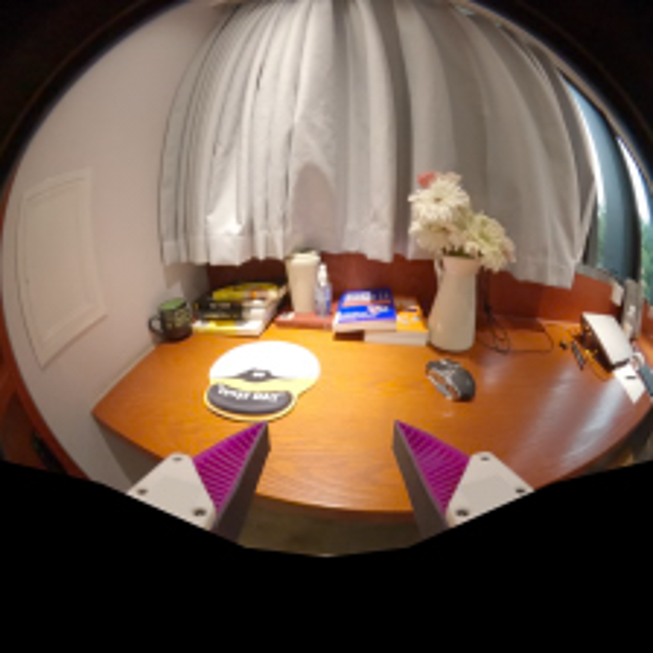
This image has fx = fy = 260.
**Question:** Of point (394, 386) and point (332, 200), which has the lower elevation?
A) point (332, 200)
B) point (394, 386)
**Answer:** B

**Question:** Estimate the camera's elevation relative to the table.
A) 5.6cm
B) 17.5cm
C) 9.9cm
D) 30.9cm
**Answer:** D

